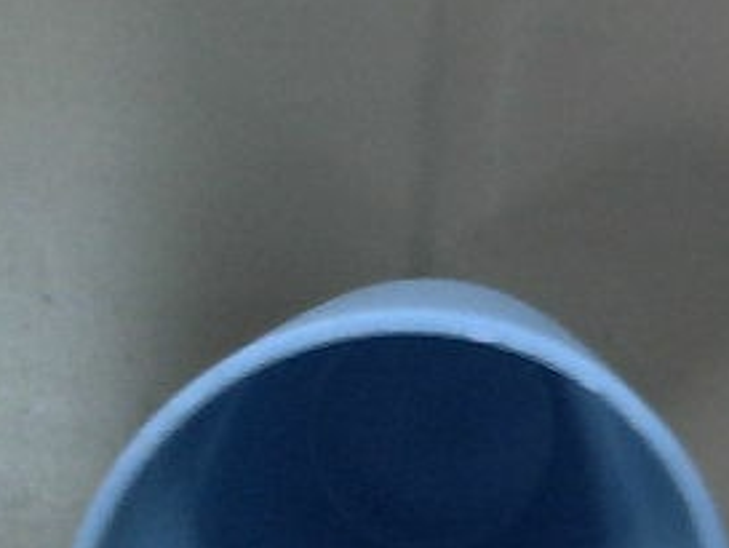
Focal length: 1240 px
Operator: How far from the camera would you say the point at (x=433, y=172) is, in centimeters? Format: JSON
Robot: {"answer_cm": 24.3}
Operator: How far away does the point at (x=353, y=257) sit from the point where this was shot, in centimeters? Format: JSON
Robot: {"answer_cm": 24.8}
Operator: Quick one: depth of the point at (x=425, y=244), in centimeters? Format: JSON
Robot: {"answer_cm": 24.5}
